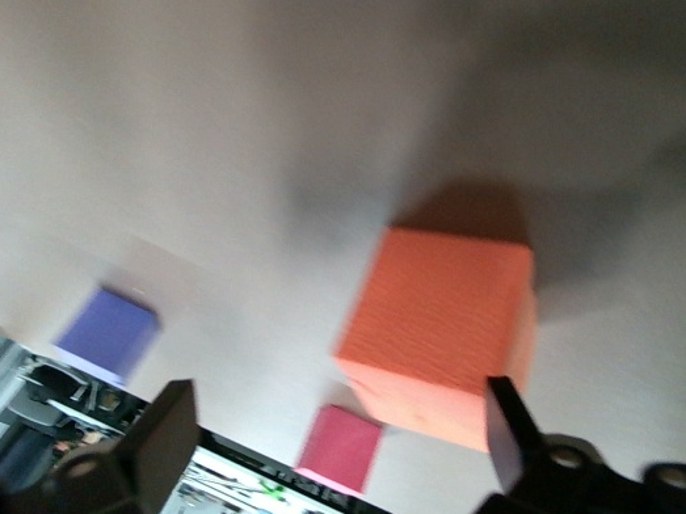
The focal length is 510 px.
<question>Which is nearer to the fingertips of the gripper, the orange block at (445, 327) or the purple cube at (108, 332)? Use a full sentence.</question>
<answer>When the orange block at (445, 327) and the purple cube at (108, 332) are compared by distance to the fingertips, the closer is the orange block.</answer>
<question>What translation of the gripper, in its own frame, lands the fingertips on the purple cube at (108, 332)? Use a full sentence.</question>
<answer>Using the gripper's own axes, the move from the fingertips to the purple cube at (108, 332) is 22.2 cm to the left, 8.5 cm down and 27.3 cm forward.</answer>
